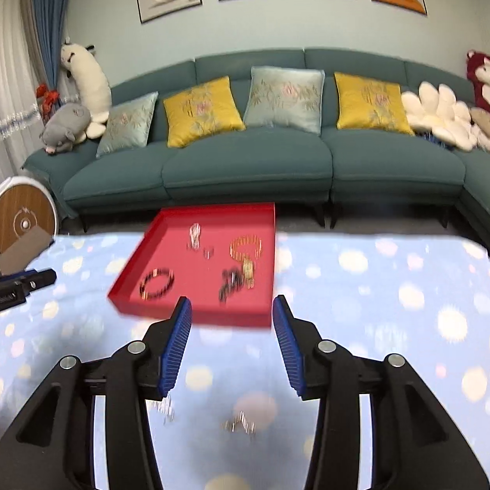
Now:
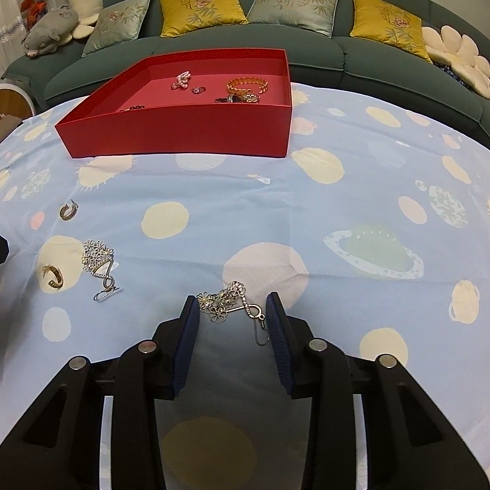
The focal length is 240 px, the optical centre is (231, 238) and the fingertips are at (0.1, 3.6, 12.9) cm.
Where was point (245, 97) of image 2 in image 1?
[244, 268]
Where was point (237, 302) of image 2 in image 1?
[241, 423]
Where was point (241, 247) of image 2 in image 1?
[243, 394]
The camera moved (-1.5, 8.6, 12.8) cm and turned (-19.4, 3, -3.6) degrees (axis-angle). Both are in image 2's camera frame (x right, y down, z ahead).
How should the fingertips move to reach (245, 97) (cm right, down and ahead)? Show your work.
In image 1: (244, 268)
Lens distortion: too large to triangulate
Estimated depth ≈ 24.5 cm
Right of the camera ≈ 1.7 cm
Down from the camera ≈ -16.4 cm
Offset = (right, down, depth) − fingertips = (1.7, -16.4, 24.5) − (0.1, 3.6, 12.9) = (1.6, -20.0, 11.6) cm
Would closing now pinch that exact spot? no
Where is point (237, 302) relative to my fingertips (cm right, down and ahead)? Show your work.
In image 1: (241, 423)
Lens distortion: noticeable, but triangulation still works here
Corrected for the turn = (241, 423) rotated by (19.4, -3, 3.6) degrees = (220, 317)
Shift in x = 220 − 237 = -17 px
Pixels from centre = 220 − 231 = -11 px
Depth = (focal length × move right − pixels from centre × move ahead) / shift = (240 × (-1.5) − (-11) × 12.8) / (-17) = (-360 − (-140.8)) / (-17) = -219.2 / (-17) = 12.9 cm
Right of the camera = (x − centre x) × depth / focal length = (237 − 231) × 12.9 / 240 = 0.3 cm
Down from the camera = (y − centre y) × depth / focal length = (302 − 238) × 12.9 / 240 = 3.4 cm
Offset = (right, down, depth) − fingertips = (0.3, 3.4, 12.9) − (0.1, 3.6, 12.9) = (0.2, -0.2, 0.0) cm
Would closing now pinch that exact spot? yes
